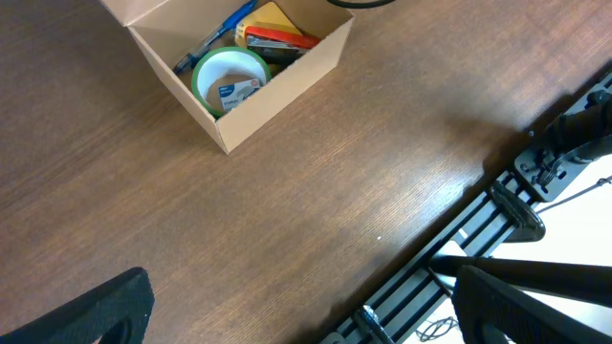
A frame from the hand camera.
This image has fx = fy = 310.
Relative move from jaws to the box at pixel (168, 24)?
14.8 centimetres left, then 7.0 centimetres up, then 29.8 centimetres forward.
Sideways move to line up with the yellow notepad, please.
5.0 centimetres left.
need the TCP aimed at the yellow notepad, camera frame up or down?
Up.
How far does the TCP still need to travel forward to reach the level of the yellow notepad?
39.0 centimetres.
